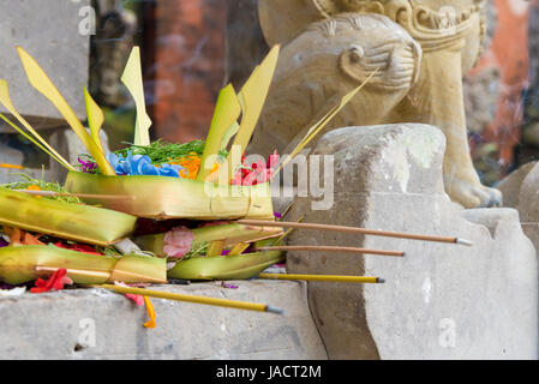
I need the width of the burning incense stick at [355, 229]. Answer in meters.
0.003
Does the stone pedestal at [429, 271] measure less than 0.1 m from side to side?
no
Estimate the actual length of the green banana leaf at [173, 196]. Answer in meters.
0.141
